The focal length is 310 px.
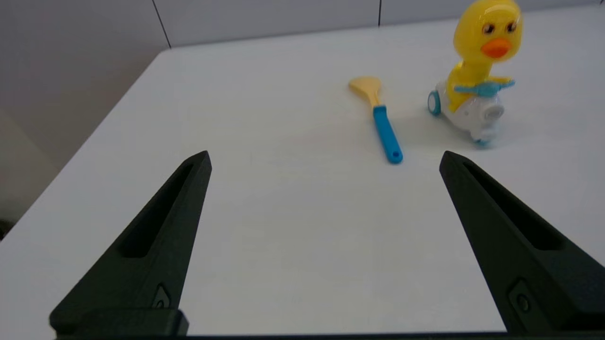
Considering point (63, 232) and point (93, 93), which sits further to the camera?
point (93, 93)

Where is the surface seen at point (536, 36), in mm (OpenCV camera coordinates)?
(359, -216, 473)

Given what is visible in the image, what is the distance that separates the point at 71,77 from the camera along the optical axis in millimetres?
638

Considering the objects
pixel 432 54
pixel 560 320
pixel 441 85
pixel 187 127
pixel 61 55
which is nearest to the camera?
pixel 560 320

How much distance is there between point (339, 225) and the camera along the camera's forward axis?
24.2 cm

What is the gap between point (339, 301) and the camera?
0.646 feet

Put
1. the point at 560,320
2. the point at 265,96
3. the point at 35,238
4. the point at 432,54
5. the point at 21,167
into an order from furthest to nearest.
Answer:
the point at 21,167 → the point at 432,54 → the point at 265,96 → the point at 35,238 → the point at 560,320

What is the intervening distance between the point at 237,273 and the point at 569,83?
43.1cm

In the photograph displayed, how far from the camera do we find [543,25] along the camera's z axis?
19.63 inches

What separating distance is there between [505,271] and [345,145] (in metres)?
0.242

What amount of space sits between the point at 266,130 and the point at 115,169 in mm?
167

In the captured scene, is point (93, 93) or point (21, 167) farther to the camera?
point (21, 167)

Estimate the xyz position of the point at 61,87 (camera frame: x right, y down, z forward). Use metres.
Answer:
(-0.531, -0.189, 0.653)

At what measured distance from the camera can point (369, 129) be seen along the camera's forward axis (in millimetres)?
332

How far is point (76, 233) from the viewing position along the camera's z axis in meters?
0.261

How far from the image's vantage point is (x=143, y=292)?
0.065 metres

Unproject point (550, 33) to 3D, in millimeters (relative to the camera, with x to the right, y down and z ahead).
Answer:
(385, -223, 477)

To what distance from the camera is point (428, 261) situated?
0.693 feet

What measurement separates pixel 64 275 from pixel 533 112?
0.465 metres

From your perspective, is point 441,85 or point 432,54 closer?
point 441,85

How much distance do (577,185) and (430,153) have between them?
0.383 feet

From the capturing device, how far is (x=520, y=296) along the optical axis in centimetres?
7.6

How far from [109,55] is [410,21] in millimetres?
595
